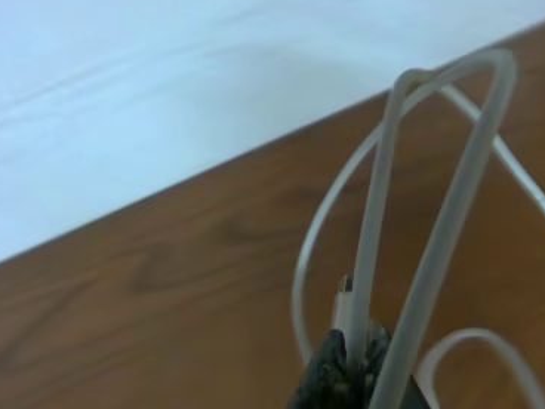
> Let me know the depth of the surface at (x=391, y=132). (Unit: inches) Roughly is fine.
approx. 19 inches
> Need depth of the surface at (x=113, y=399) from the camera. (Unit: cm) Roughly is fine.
approx. 41 centimetres
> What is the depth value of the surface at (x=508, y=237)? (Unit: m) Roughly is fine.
approx. 0.40 metres
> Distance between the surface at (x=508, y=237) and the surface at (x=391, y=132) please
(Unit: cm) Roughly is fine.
approx. 15 centimetres
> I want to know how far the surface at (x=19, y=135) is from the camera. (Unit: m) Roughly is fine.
approx. 0.41 metres
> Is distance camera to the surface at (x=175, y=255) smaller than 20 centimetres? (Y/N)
N
